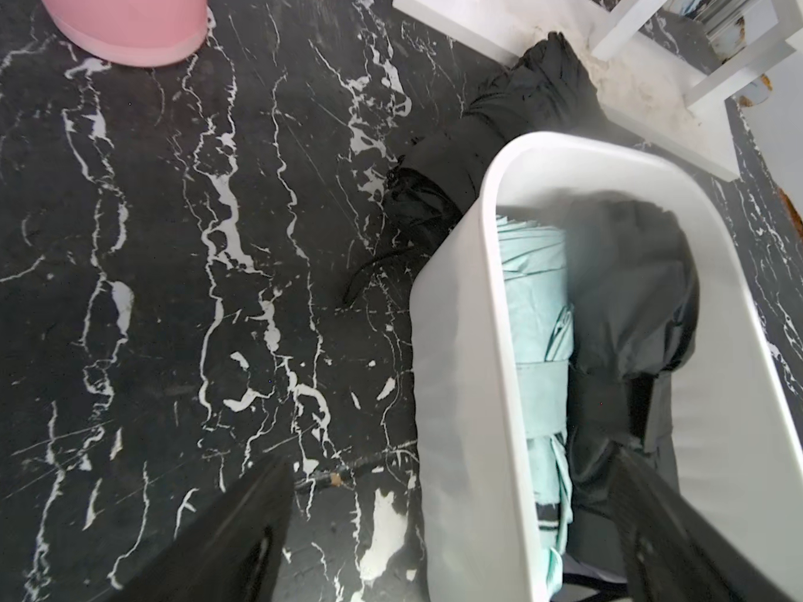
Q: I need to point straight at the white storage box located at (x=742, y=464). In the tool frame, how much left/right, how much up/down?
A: right 14.9 centimeters, down 9.5 centimeters
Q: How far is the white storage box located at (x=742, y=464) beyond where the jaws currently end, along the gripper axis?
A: about 7.3 centimeters
